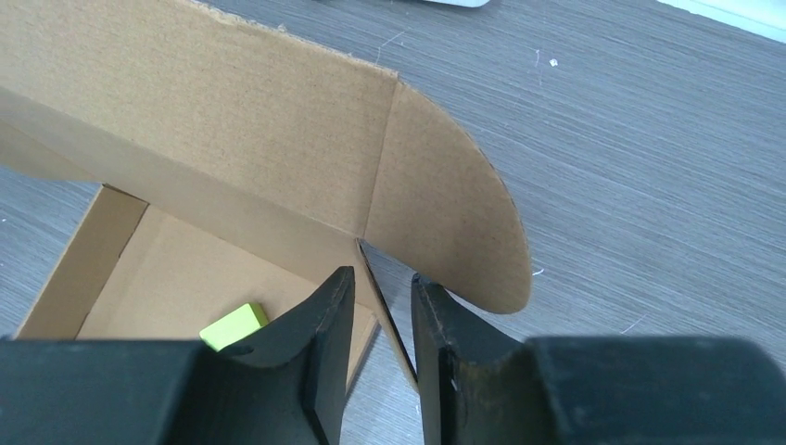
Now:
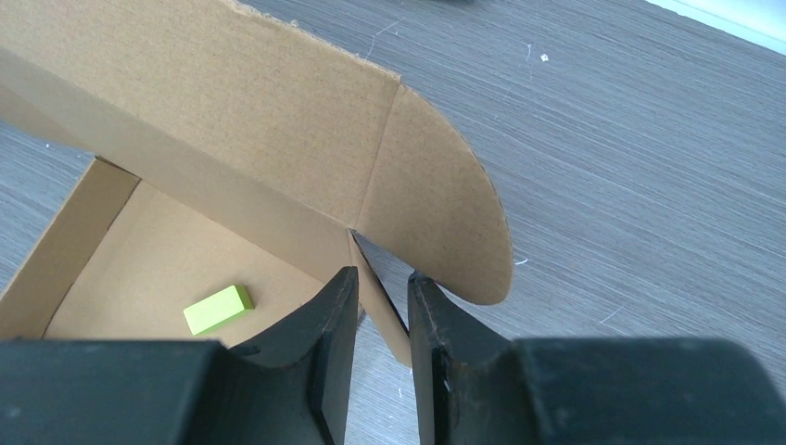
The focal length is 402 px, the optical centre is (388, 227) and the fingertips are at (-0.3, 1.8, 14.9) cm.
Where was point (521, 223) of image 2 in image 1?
[536, 233]
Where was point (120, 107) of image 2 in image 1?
[115, 133]
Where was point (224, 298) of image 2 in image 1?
[239, 316]
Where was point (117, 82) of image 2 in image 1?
[109, 108]
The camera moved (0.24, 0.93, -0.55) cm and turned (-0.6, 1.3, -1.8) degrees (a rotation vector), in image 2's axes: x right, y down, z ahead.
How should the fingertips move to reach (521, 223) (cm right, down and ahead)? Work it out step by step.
In image 1: (536, 233)
Lens distortion: small
With the camera's turn undone = (536, 233) rotated by (0.6, -1.3, 1.8) degrees = (526, 233)
Parallax in y = 233 − 223 = 10 px
Pixels from centre = 233 − 227 = 6 px
Depth = (focal length × move down − pixels from centre × move ahead) ÷ parallax = (402 × 0.93 − 6 × (-0.55)) ÷ 10 = (373.86 − (-3.3)) ÷ 10 = 377.16 ÷ 10 = 37.7 cm
Right of the camera = (x − centre x) × depth ÷ focal length = (521 − 388) × 37.7 ÷ 402 = 12.5 cm
Down from the camera = (y − centre y) × depth ÷ focal length = (223 − 227) × 37.7 ÷ 402 = -0.4 cm
From the fingertips = (right, down, depth) − fingertips = (12.5, -0.4, 37.7) − (-0.3, 1.8, 14.9) = (12.8, -2.2, 22.8) cm
Between the fingers? no
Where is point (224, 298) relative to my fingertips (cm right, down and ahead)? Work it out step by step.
In image 1: (239, 316)
Lens distortion: small, but the shift is too small to rely on once the turn is undone
Depth by eye ≈ 34.9 cm
Right of the camera = (x − centre x) × depth ÷ focal length = (224 − 388) × 34.9 ÷ 402 = -14.2 cm
Down from the camera = (y − centre y) × depth ÷ focal length = (298 − 227) × 34.9 ÷ 402 = 6.2 cm
From the fingertips = (right, down, depth) − fingertips = (-14.2, 6.2, 34.9) − (-0.3, 1.8, 14.9) = (-13.9, 4.4, 20.0) cm
Between the fingers? no
